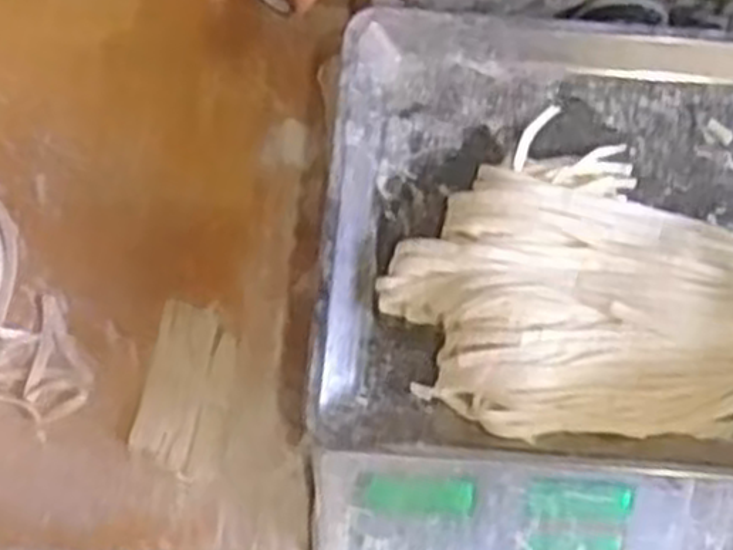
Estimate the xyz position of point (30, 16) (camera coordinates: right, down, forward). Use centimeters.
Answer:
(-22.3, -17.2, 72.0)

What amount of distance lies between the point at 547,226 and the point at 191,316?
0.228 meters

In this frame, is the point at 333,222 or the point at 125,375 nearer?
the point at 333,222

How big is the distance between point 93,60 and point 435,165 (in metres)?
0.258

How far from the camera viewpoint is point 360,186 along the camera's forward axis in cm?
58.0

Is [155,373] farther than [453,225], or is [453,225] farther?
[155,373]

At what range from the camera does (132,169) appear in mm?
683

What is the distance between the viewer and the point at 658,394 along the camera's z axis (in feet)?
1.744

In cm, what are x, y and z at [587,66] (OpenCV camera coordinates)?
(12.5, -11.8, 59.6)

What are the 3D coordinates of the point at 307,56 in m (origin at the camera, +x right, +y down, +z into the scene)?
(-0.039, -0.144, 0.701)

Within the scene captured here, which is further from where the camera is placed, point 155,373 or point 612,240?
point 155,373

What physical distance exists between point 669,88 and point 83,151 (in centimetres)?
36.4

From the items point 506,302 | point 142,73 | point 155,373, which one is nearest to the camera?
point 506,302

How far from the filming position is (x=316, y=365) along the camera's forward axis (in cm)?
54.9

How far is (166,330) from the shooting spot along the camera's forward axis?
64.4 cm

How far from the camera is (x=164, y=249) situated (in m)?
0.664

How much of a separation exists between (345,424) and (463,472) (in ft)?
0.239

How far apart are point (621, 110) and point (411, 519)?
0.843 ft

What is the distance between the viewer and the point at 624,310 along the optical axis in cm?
53.2

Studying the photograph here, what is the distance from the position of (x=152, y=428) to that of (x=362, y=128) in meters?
0.212

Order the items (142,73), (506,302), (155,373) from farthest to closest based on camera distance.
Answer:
(142,73), (155,373), (506,302)

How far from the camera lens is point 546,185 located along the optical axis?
56.1 cm

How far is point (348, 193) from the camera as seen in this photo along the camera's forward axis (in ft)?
1.890
